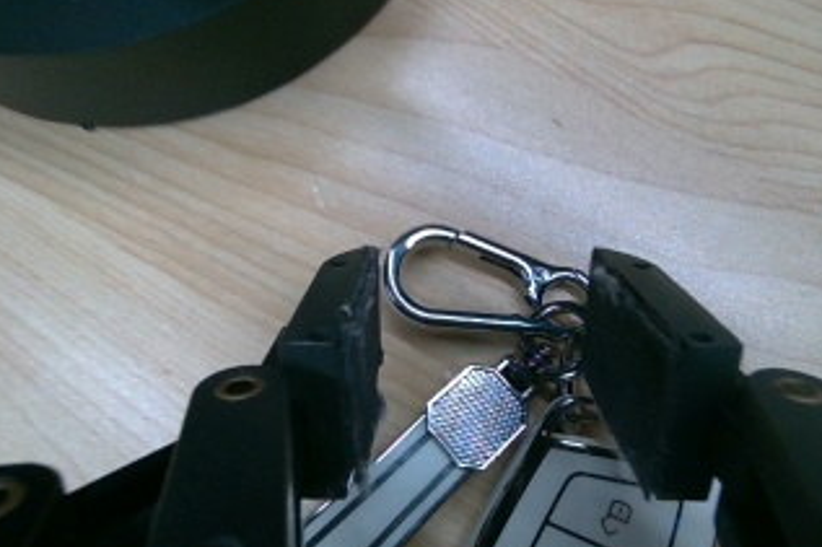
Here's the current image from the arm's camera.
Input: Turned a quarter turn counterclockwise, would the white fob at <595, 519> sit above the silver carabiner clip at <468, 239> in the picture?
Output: Yes.
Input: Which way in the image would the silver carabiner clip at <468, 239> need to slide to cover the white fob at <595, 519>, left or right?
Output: Right.
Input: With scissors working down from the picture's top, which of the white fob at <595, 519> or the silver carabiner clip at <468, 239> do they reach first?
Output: The silver carabiner clip.
